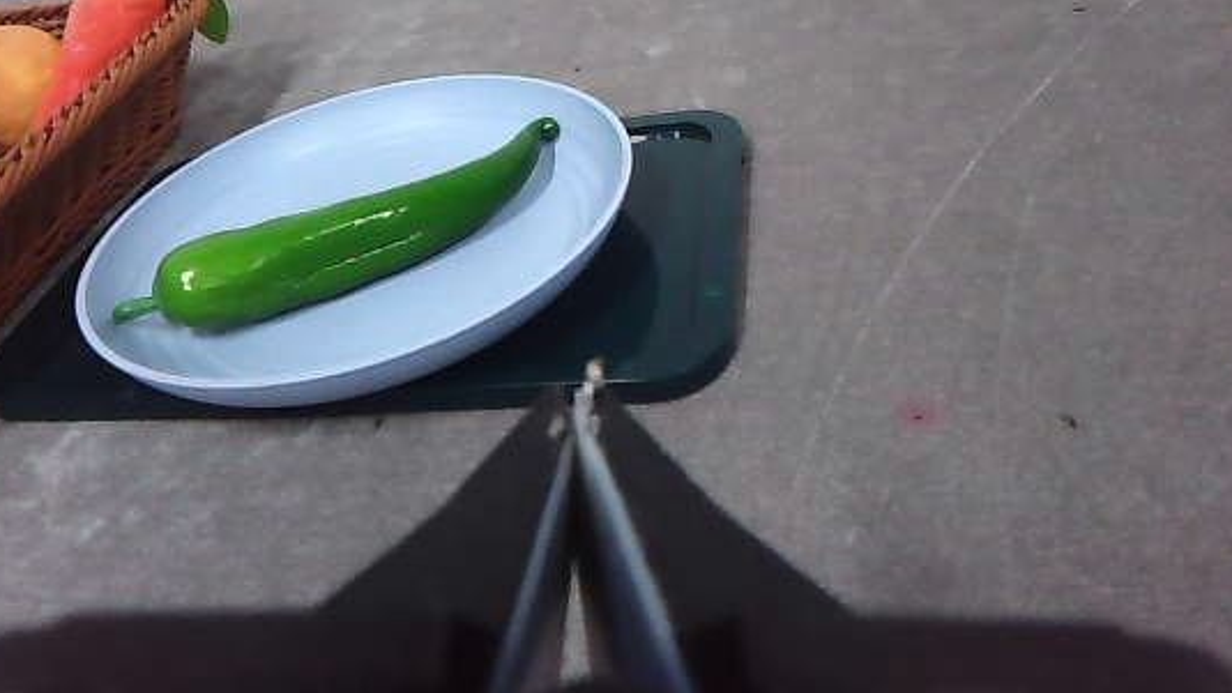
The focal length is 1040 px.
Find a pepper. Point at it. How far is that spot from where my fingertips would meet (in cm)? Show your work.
Where the fingertips would meet: at (574, 413), depth ≈ 13.4 cm
Pepper: at (339, 240), depth ≈ 35.5 cm
Forward = object depth - fingertip depth = 35.5 - 13.4 = 22.1 cm
Right of the fingertips ≈ -8.1 cm
Down from the fingertips ≈ -1.6 cm
Straight-line distance = sqrt(forward^2 + right^2 + down^2) = sqrt(22.1^2 + (-8.1)^2 + (-1.6)^2) = 23.6 cm
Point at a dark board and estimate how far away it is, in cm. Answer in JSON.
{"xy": [685, 263], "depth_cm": 35.0}
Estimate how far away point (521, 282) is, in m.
0.351
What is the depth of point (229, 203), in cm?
41.7
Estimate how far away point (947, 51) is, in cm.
43.8
